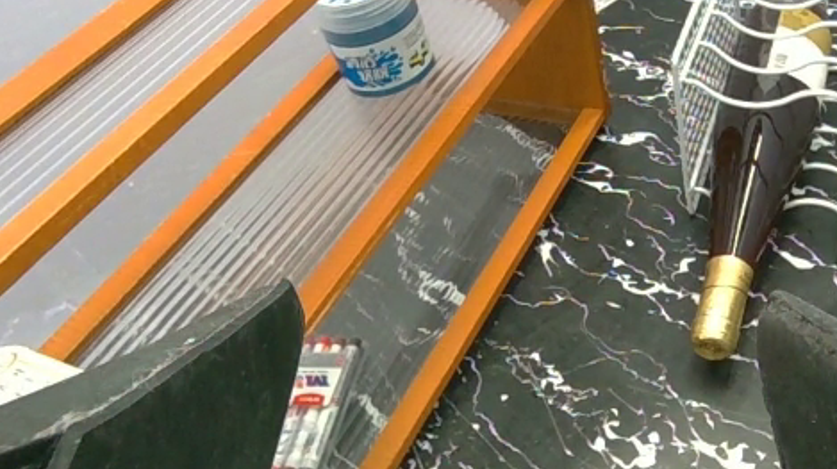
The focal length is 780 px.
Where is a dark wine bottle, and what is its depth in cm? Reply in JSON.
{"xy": [762, 138], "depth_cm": 54.5}
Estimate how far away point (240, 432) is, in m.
0.122
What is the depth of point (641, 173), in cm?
64.1
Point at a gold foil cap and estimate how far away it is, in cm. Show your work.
Position in the image: (725, 289)
Edges: (708, 359), (733, 256)
Apparent size = √((733 - 708)² + (359 - 256)²) = 106 px
True size ≈ 6.8 cm
Depth = focal length · true size / apparent size = 780 · 6.8 / 106 = 50.0 cm
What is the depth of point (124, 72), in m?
0.333
